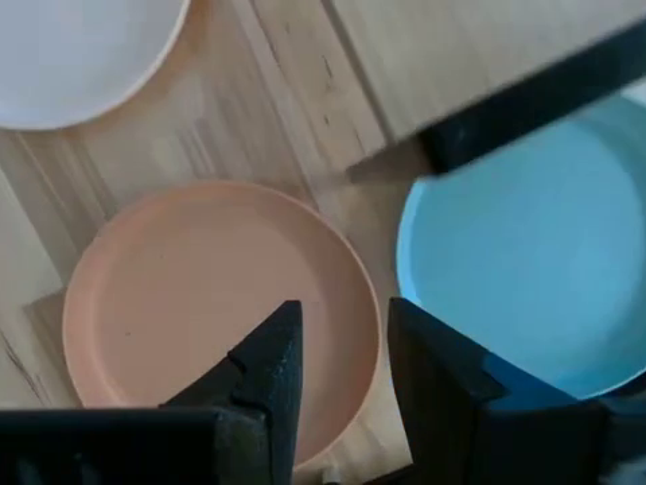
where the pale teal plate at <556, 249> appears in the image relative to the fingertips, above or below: above
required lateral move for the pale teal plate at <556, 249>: right
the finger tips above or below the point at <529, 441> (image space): above
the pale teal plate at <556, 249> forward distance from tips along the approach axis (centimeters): 15.9
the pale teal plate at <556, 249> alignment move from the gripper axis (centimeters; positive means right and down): (14.6, 4.4)
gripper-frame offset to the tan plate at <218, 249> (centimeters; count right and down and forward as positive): (-6.5, 4.3, 15.7)
